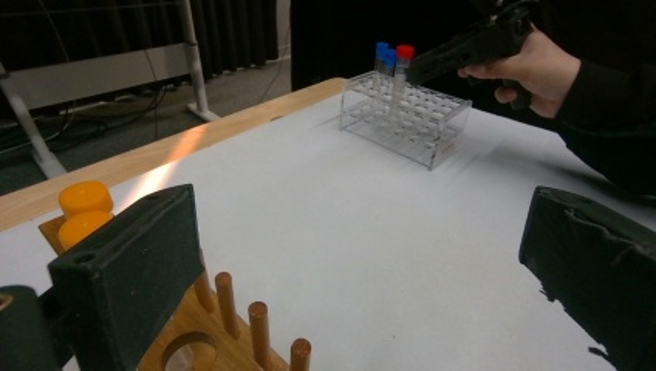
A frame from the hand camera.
Estimate depth: the wooden rack seen at (194, 331).
Answer: 15.3 cm
How far into the scene is the surface at (412, 260), counting from the camera?
Answer: 30.6 cm
From this vantage point, how far off is the surface at (287, 82)?
Answer: 240.9 cm
From the surface at (618, 172), how far is the surface at (412, 260)?
Answer: 28.3 cm
Am I right that the surface at (618, 172) is closer to the camera than the surface at (141, 99), or not? True or false?
Answer: True
